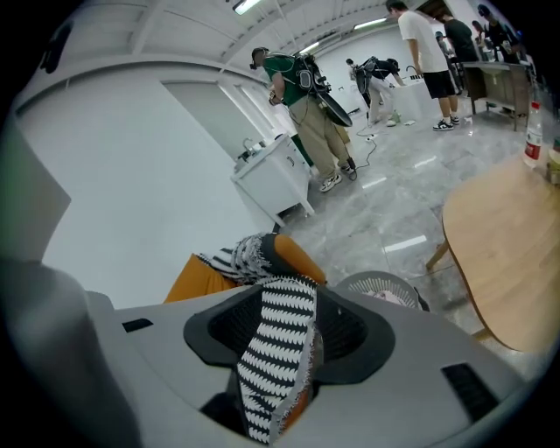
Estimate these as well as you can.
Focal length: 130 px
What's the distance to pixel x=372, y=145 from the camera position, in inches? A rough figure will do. 60 inches
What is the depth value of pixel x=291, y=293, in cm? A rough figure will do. 48 centimetres
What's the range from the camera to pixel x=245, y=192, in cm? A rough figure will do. 133 centimetres
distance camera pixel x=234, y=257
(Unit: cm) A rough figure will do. 58 centimetres
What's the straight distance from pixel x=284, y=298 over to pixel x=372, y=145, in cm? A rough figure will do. 215 centimetres
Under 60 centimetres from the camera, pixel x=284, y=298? yes
